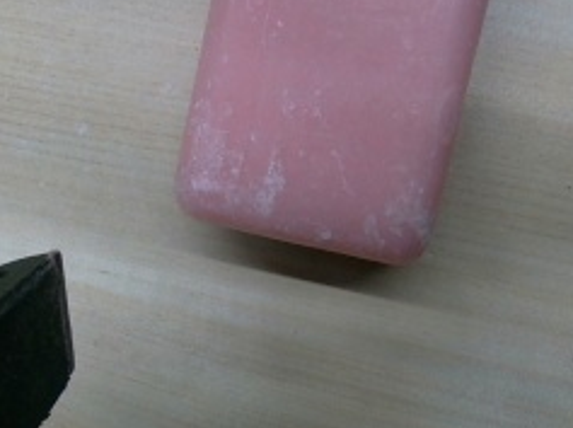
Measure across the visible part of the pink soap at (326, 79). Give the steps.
Actual size: about 4.9 cm
Opposite edges: (202, 52), (460, 109)
Size in pixels = sqrt((460 - 202)^2 + (109 - 52)^2) = 264 px
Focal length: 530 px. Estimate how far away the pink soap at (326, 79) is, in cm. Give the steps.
Distance from the camera = focal length * actual size / size in pixels = 530 * 4.9 / 264 = 9.8 cm
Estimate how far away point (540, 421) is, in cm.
12.8
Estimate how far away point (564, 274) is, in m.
0.12
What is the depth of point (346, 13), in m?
0.10
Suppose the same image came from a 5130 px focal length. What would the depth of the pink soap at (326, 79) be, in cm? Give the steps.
Distance from the camera = focal length * actual size / size in pixels = 5130 * 4.9 / 264 = 95.2 cm
